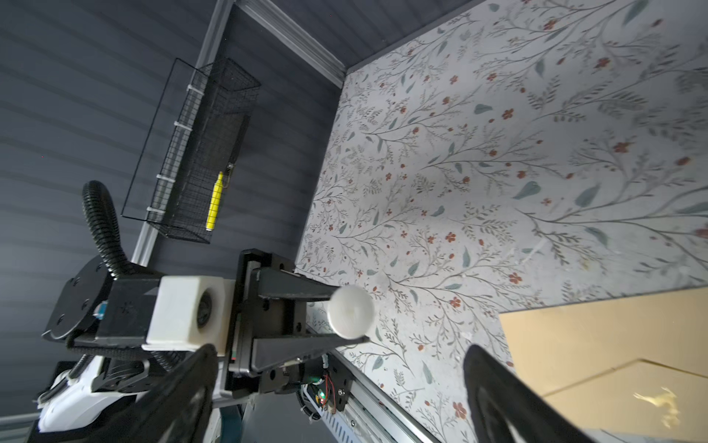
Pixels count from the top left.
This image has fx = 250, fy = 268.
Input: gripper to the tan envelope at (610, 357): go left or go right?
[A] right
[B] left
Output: A
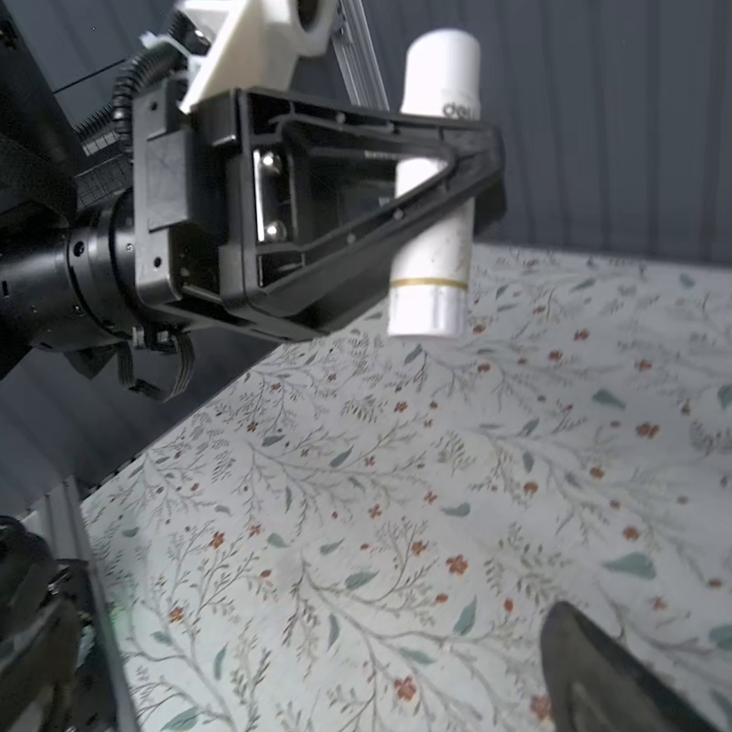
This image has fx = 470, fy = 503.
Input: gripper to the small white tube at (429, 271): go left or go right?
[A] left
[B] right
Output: B
